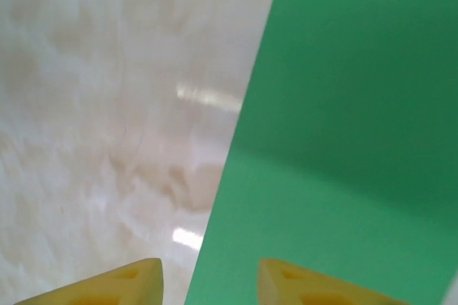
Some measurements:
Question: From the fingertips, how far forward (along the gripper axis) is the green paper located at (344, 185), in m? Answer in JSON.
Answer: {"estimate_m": 0.039}

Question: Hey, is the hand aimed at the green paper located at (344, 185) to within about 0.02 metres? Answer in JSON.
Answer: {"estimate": false}

